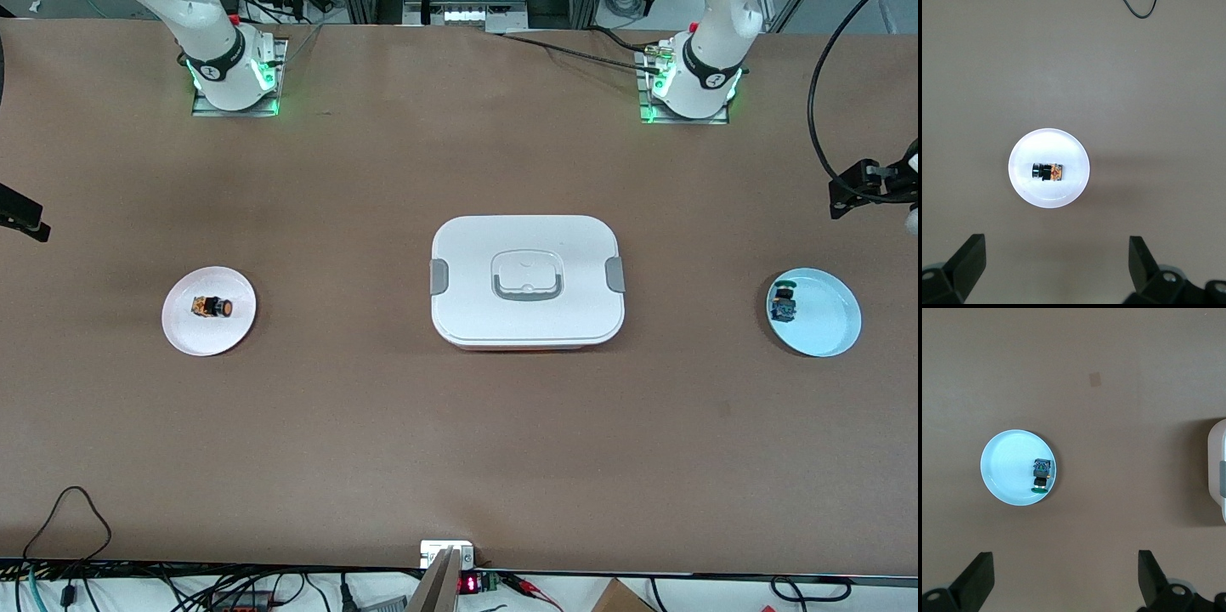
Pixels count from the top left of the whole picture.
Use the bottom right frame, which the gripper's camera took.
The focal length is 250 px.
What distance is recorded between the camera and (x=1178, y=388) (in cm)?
53.8

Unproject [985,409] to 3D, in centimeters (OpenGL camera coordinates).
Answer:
(-21.4, 12.3, -59.8)

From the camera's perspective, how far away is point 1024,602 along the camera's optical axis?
66.8 centimetres

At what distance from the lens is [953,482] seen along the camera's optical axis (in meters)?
0.64

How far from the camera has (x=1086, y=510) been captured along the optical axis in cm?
60.7

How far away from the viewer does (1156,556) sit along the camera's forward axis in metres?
0.60

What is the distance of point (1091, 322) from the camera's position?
0.54 meters

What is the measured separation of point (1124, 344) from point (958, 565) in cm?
70.5

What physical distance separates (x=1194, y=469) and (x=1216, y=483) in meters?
0.09

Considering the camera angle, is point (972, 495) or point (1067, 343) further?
point (972, 495)

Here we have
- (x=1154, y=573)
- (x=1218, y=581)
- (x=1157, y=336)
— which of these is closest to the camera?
(x=1154, y=573)

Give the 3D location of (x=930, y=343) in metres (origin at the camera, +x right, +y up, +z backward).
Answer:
(-0.338, 0.275, -0.589)

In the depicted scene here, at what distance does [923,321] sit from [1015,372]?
0.24 m

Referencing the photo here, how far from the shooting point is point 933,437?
62.5 cm

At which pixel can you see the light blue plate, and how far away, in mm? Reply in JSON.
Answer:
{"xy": [1005, 466], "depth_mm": 611}

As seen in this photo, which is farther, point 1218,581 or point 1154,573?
point 1218,581

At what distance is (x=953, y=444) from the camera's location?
622 mm

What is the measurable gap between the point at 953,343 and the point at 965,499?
38.0 cm
